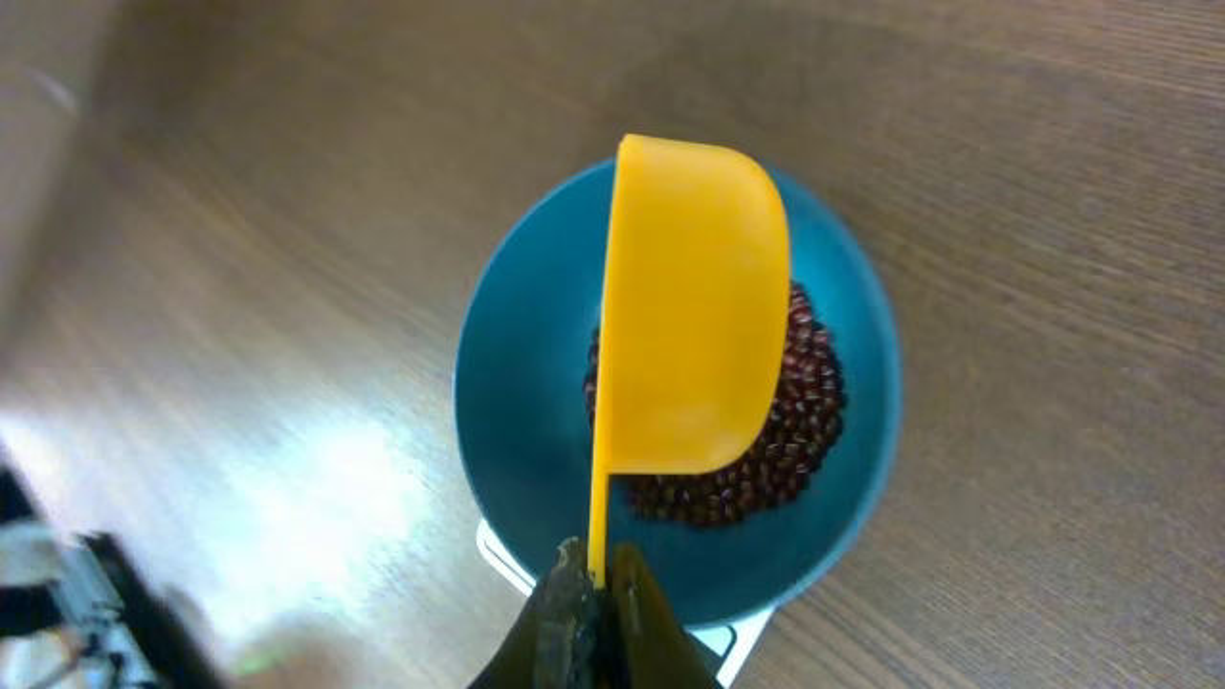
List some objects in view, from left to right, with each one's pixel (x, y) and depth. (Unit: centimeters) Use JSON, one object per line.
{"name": "blue bowl", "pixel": [525, 431], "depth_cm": 27.8}
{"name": "white kitchen scale", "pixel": [730, 645], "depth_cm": 27.5}
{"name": "brown beans", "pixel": [804, 420], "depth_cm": 25.0}

